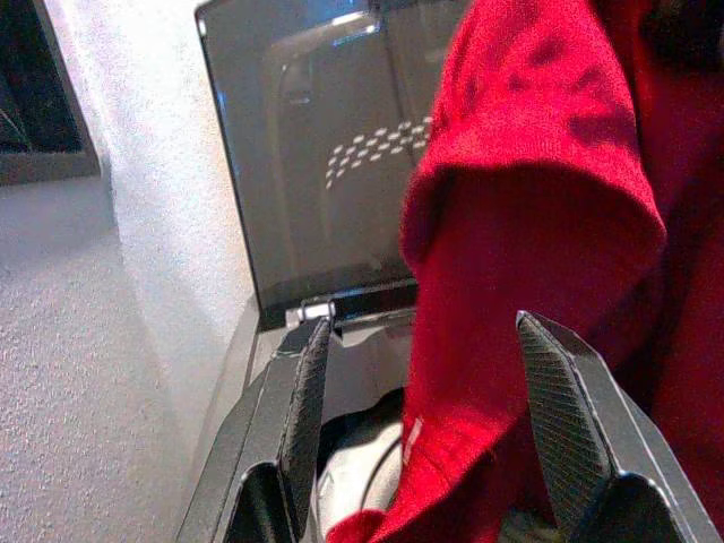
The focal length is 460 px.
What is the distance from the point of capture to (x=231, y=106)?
0.414 meters

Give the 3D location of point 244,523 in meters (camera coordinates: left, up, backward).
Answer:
(0.017, -0.036, -0.065)

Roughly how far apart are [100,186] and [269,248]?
266 millimetres

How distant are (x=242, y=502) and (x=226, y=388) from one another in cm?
30.8

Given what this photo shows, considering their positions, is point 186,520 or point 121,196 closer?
point 186,520

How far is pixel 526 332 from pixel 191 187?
56.9 cm

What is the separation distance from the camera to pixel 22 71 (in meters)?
0.480

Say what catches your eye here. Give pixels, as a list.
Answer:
- red garment [532,226]

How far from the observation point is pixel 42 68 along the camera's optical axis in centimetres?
49.1

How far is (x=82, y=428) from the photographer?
0.416 metres

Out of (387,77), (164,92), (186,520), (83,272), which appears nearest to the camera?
(186,520)

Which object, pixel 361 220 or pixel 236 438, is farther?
pixel 361 220

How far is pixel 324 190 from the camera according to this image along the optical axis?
16.92 inches

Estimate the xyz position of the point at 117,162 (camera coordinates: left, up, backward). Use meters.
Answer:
(0.308, 0.134, -0.576)

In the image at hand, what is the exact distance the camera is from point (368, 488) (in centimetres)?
41.9

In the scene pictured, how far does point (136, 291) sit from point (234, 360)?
0.294 m

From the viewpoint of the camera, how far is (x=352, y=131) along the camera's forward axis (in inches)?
16.44

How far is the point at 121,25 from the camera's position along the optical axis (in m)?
0.535
